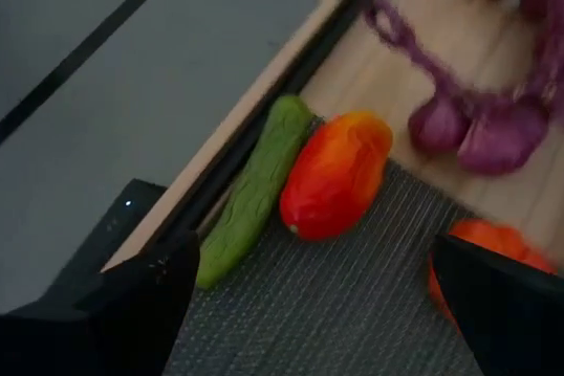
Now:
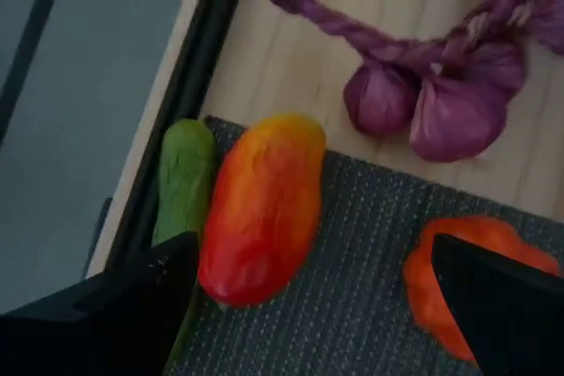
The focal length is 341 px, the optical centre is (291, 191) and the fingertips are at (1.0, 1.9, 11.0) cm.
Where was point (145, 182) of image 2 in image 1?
[242, 133]
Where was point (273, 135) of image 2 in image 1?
[363, 120]
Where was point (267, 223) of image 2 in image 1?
[351, 174]
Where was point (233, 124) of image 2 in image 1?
[318, 117]
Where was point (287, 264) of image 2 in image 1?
[352, 212]
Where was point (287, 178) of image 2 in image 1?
[368, 152]
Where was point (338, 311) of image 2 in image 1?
[365, 281]
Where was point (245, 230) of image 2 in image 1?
[333, 175]
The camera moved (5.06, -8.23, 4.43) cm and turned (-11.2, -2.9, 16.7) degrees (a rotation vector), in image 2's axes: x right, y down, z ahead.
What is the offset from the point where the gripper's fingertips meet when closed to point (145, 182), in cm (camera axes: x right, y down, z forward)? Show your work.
In image 1: (242, 133)
Lens distortion: small
Corrected for the turn = (242, 133) rotated by (11.2, 2.9, -16.7) degrees = (232, 78)
Shift in y = 78 - 182 = -104 px
Pixels from centre = 78 - 191 = -113 px
Depth = (focal length * move down - pixels from centre * move ahead) / shift = (341 * (-8.23) - (-113) * 4.43) / (-104) = (-2806.43 - (-500.59)) / (-104) = -2305.84 / (-104) = 22.2 cm
Right of the camera = (x - centre x) * depth / focal length = (145 - 291) * 22.2 / 341 = -9.5 cm
Down from the camera = (y - centre y) * depth / focal length = (182 - 191) * 22.2 / 341 = -0.6 cm
From the fingertips = (right, down, depth) - fingertips = (-9.5, -0.6, 22.2) - (1.0, 1.9, 11.0) = (-10.5, -2.5, 11.2) cm
Between the fingers? no
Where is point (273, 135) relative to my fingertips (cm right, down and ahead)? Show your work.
In image 1: (363, 120)
Lens distortion: small
Corrected for the turn = (363, 120) rotated by (11.2, 2.9, -16.7) degrees = (351, 24)
Shift in y = 24 - 135 = -111 px
Pixels from centre = 24 - 191 = -167 px
Depth = (focal length * move down - pixels from centre * move ahead) / shift = (341 * (-8.23) - (-167) * 4.43) / (-111) = (-2806.43 - (-739.81)) / (-111) = -2066.62 / (-111) = 18.6 cm
Right of the camera = (x - centre x) * depth / focal length = (273 - 291) * 18.6 / 341 = -1.0 cm
Down from the camera = (y - centre y) * depth / focal length = (135 - 191) * 18.6 / 341 = -3.1 cm
From the fingertips = (right, down, depth) - fingertips = (-1.0, -3.1, 18.6) - (1.0, 1.9, 11.0) = (-2.0, -5.0, 7.6) cm
Between the fingers? no
